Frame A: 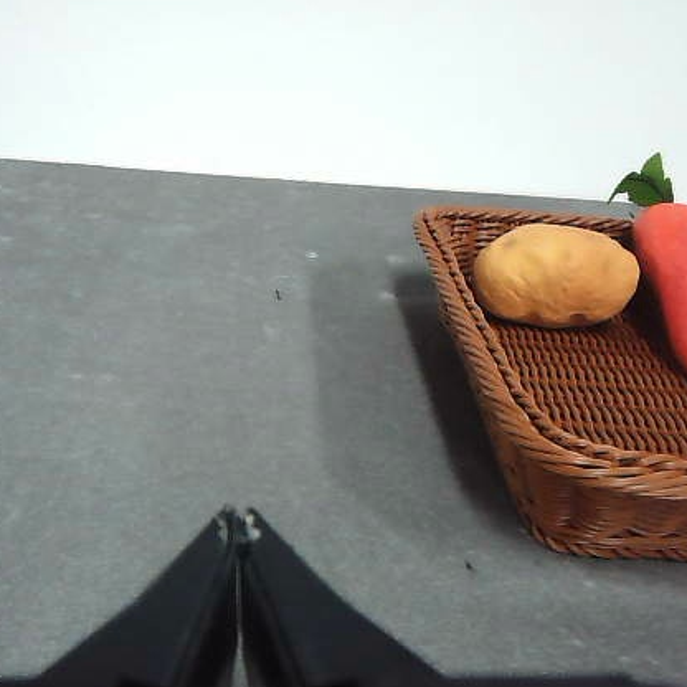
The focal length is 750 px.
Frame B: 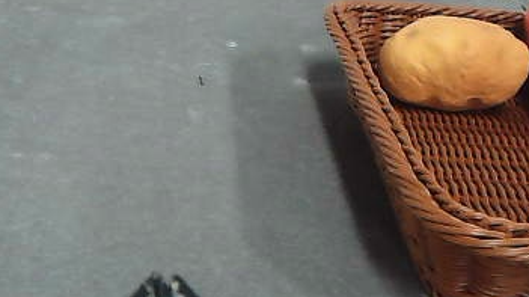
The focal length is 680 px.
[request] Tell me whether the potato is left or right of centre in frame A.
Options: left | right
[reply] right
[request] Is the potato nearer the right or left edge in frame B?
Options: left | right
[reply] right
